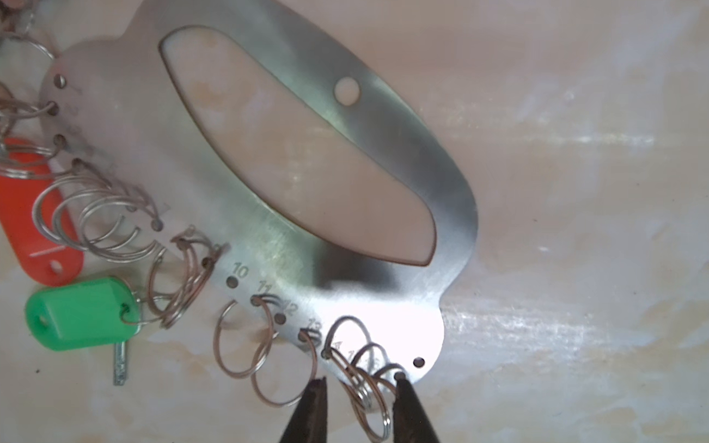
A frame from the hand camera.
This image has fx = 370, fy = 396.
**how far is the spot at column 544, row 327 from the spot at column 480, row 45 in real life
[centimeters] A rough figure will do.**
9 centimeters

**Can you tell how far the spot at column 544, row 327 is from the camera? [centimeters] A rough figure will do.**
13 centimeters

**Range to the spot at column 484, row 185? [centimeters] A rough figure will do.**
11 centimeters

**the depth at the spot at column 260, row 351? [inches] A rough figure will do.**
5 inches

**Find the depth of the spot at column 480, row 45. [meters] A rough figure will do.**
0.10 meters

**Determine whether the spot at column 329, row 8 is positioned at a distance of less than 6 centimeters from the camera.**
no

